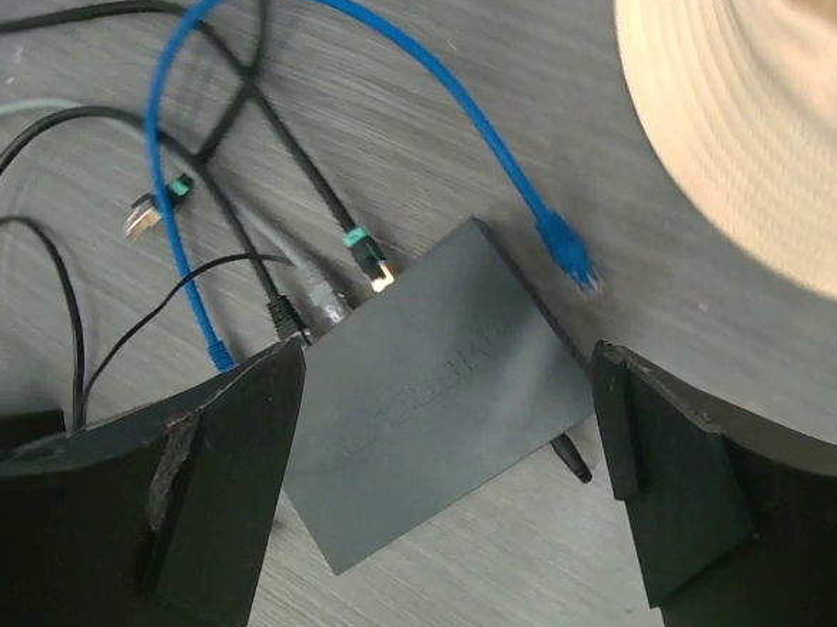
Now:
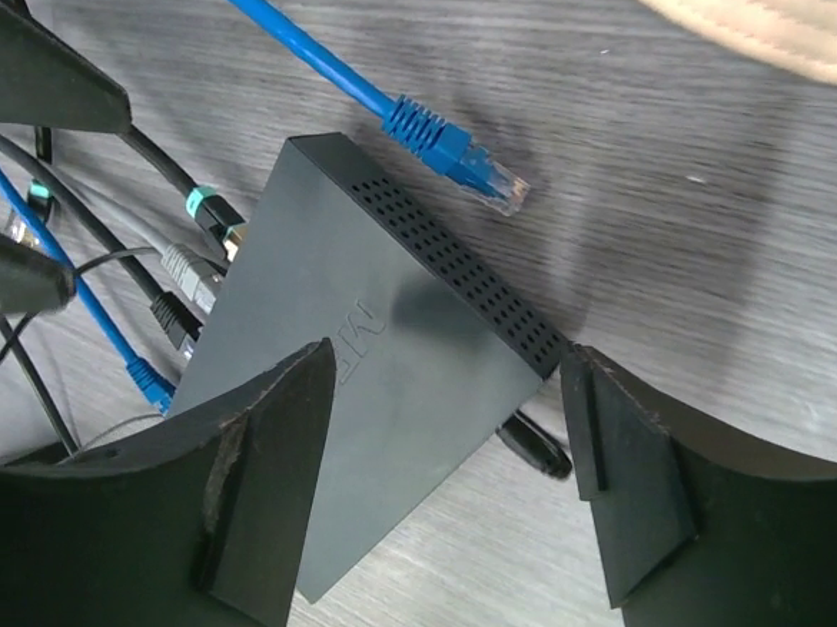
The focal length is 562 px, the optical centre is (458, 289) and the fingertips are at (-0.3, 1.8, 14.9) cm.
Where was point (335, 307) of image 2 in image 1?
[463, 334]
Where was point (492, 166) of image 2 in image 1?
[591, 268]
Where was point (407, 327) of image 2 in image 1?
[514, 355]
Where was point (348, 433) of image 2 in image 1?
[438, 425]
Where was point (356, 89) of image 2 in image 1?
[524, 191]
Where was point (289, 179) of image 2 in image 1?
[457, 244]
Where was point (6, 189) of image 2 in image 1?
[156, 174]
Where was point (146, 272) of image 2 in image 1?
[269, 277]
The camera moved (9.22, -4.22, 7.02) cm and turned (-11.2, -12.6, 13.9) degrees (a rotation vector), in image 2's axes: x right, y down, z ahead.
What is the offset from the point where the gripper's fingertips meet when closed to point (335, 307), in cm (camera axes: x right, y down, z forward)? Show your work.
Match in image 1: (463, 334)
Lens distortion: small
Without the rotation = (463, 334) rotated by (11.2, 12.6, -13.9) degrees = (586, 206)
Parallax in x = 586 - 335 = 251 px
Pixels from centre = 586 - 458 = 128 px
Depth = (focal length × move right - pixels from centre × move ahead) / parallax = (562 × 9.22 - 128 × 7.02) / 251 = (5181.64 - 898.56) / 251 = 4283.08 / 251 = 17.1 cm
Right of the camera = (x - centre x) × depth / focal length = (335 - 458) × 17.1 / 562 = -3.7 cm
Down from the camera = (y - centre y) × depth / focal length = (307 - 289) × 17.1 / 562 = 0.5 cm
Offset = (right, down, depth) - fingertips = (-3.7, 0.5, 17.1) - (-0.3, 1.8, 14.9) = (-3.4, -1.3, 2.2) cm
Between the fingers? no
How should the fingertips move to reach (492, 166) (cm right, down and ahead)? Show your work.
Match in image 1: (591, 268)
Lens distortion: small
Without the rotation = (591, 268) rotated by (11.2, 12.6, -13.9) degrees = (713, 98)
Parallax in x = 713 - 492 = 221 px
Pixels from centre = 713 - 458 = 255 px
Depth = (focal length × move right - pixels from centre × move ahead) / parallax = (562 × 9.22 - 255 × 7.02) / 221 = (5181.64 - 1790.1) / 221 = 3391.54 / 221 = 15.3 cm
Right of the camera = (x - centre x) × depth / focal length = (492 - 458) × 15.3 / 562 = 0.9 cm
Down from the camera = (y - centre y) × depth / focal length = (166 - 289) × 15.3 / 562 = -3.3 cm
Offset = (right, down, depth) - fingertips = (0.9, -3.3, 15.3) - (-0.3, 1.8, 14.9) = (1.2, -5.1, 0.4) cm
Between the fingers? no
